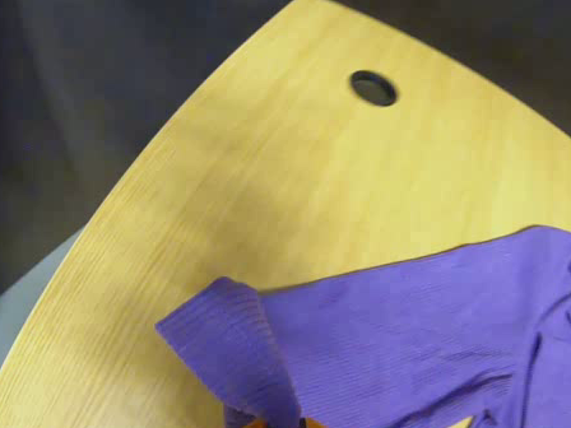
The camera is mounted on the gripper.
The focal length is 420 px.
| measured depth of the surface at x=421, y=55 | 498 mm |
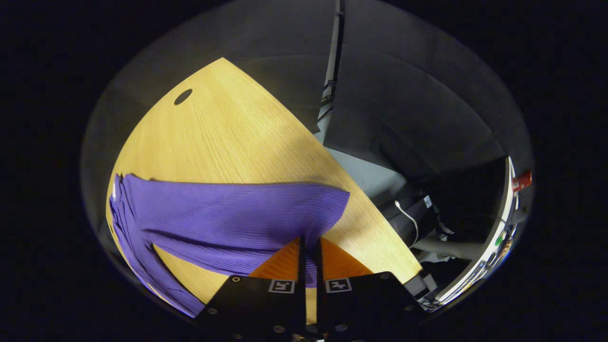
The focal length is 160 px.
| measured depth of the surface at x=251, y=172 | 159 mm |
